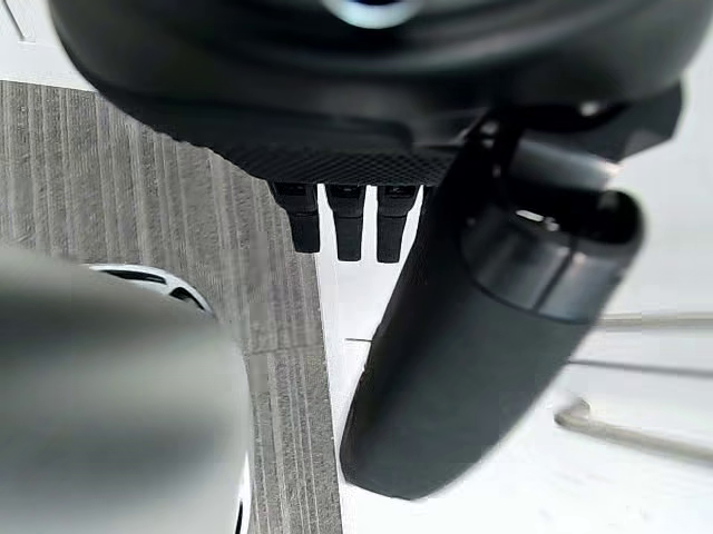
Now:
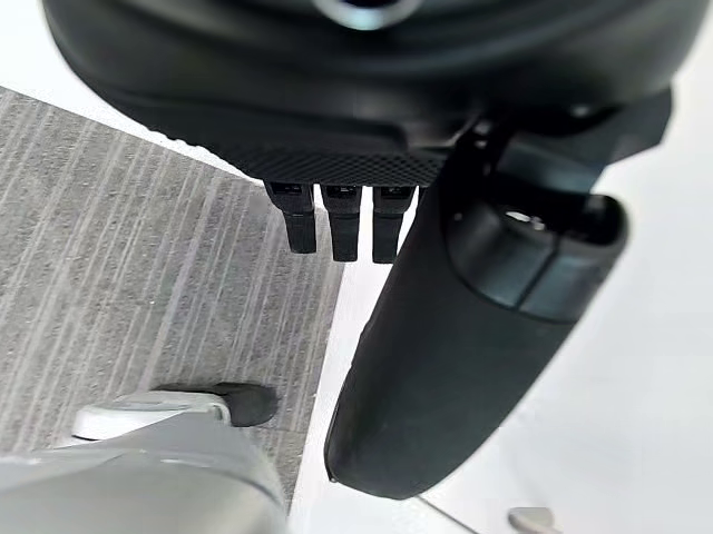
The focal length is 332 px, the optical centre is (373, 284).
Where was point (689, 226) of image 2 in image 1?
out of view
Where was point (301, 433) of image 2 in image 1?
[318, 344]
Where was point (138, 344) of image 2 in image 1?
hidden
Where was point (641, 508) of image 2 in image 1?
[656, 276]
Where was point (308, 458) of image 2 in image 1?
[331, 362]
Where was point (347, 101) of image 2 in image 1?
on the gripper
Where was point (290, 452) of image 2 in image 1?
[314, 362]
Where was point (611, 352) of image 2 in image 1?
hidden
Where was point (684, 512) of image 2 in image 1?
[698, 264]
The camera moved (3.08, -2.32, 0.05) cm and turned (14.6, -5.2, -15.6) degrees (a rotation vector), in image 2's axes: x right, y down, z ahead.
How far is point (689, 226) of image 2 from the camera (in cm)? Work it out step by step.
In image 1: out of view, so can't triangulate
Estimated depth ≈ 16.7 cm
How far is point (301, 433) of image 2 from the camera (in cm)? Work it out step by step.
In image 1: (318, 344)
Lens distortion: small
Corrected for the turn = (318, 344) rotated by (-14.6, 5.2, 15.6) degrees = (318, 420)
Disparity in x = 318 − 301 = 17 px
Pixels from centre = 318 − 373 = -55 px
Depth = (focal length × move right − pixels from centre × move ahead) ÷ disparity = (332 × 3.08 − (-55) × 0.05) ÷ 17 = (1022.56 − (-2.75)) ÷ 17 = 1025.31 ÷ 17 = 60.3 cm
